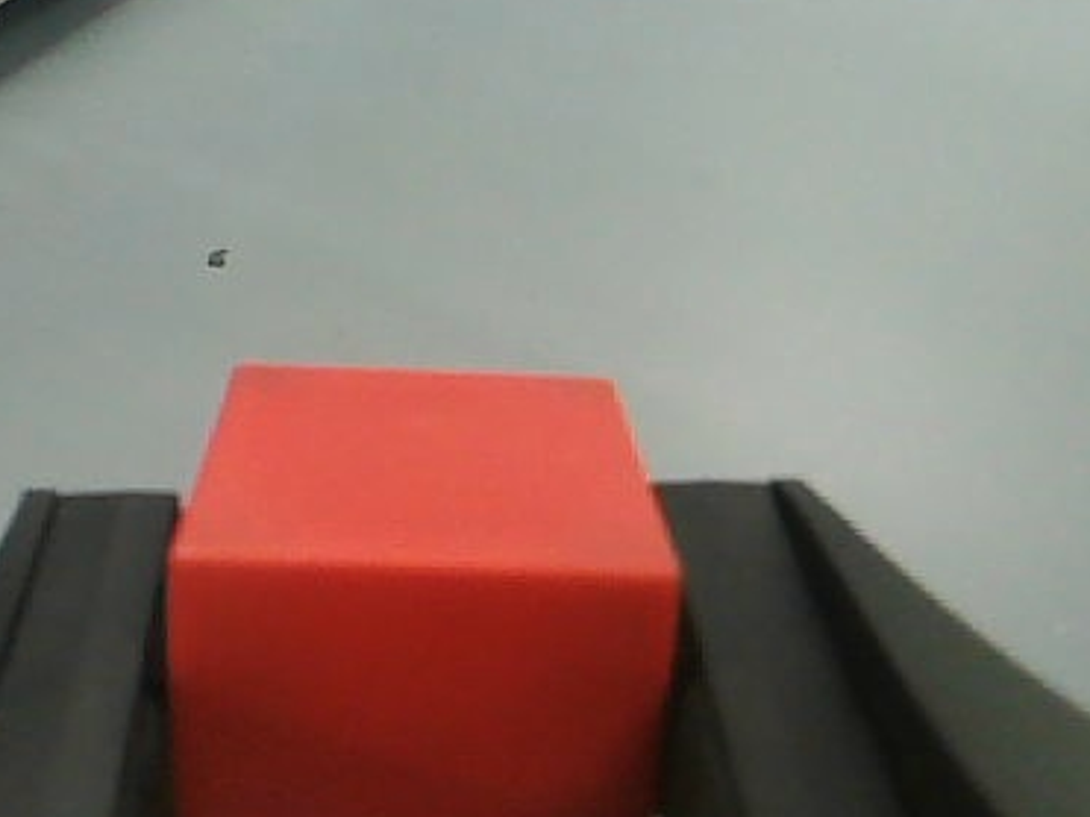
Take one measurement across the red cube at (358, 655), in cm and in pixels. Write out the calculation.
Actual size ≈ 3.4 cm
Edges: (171, 655), (671, 655)
Apparent size = 671 - 171 = 500 px
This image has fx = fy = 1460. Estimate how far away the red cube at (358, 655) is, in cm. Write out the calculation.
Depth = focal length * actual size / apparent size = 1460 * 3.4 / 500 = 9.9 cm
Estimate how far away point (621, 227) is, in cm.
174.8
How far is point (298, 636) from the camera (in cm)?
9.9
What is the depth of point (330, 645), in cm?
9.9
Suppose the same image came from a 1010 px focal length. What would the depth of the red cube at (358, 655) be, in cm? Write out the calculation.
Depth = focal length * actual size / apparent size = 1010 * 3.4 / 500 = 6.9 cm
